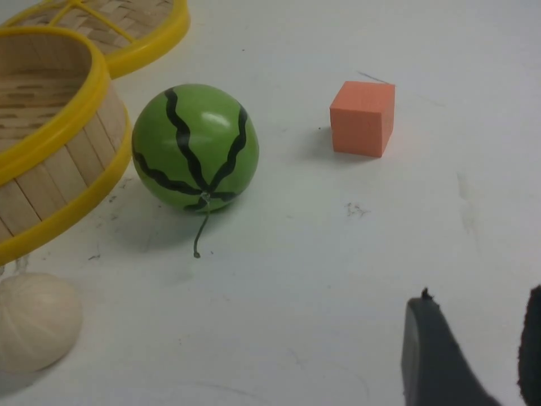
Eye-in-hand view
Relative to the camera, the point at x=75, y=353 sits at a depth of 273 millimetres.
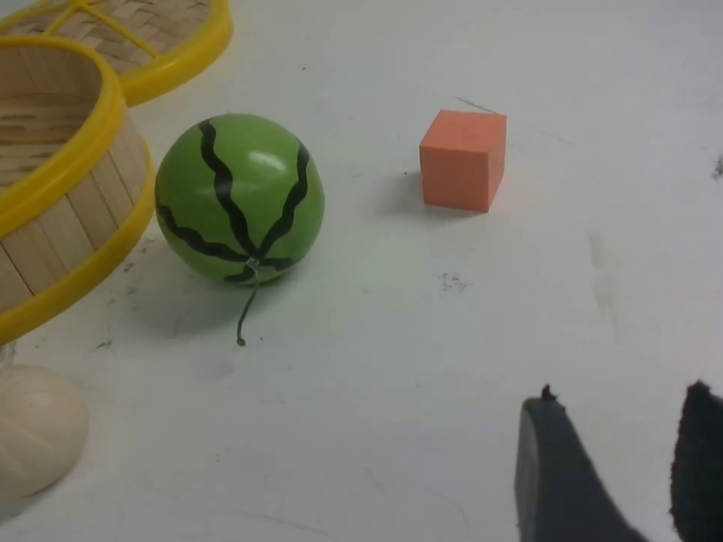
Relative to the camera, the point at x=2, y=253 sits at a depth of 304 millimetres.
